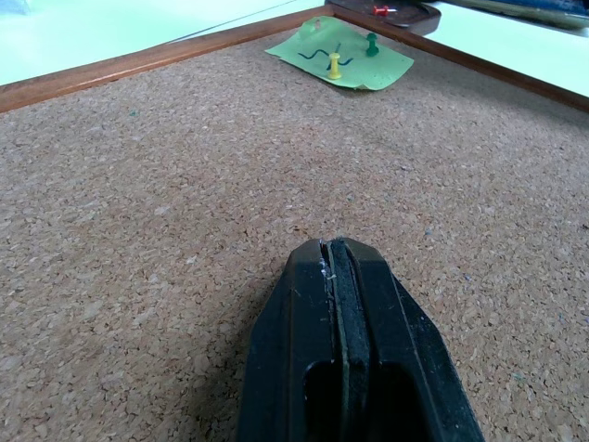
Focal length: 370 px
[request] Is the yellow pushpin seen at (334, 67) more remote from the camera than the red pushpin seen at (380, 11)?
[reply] No
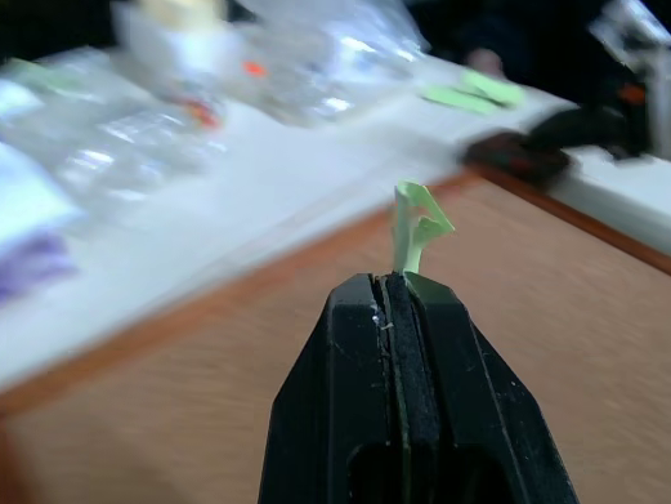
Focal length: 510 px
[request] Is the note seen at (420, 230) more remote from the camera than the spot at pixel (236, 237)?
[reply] No
